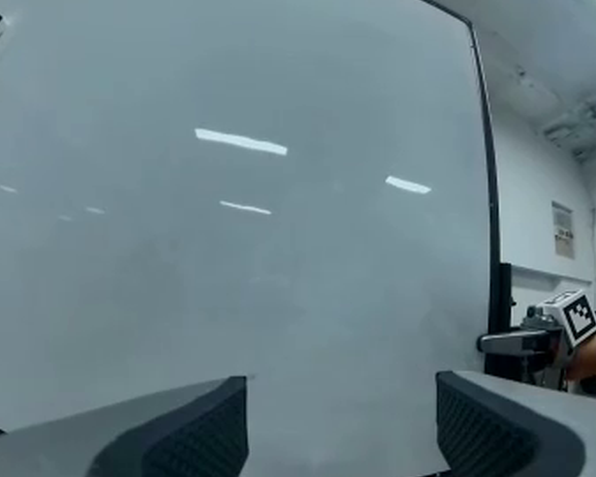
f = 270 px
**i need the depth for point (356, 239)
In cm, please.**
27.7 centimetres

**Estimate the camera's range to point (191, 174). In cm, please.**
19.7 centimetres

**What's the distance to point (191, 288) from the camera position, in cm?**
18.6 centimetres

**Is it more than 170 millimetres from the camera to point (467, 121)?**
Yes

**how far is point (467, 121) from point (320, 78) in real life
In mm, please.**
239 millimetres

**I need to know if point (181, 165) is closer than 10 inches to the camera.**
Yes

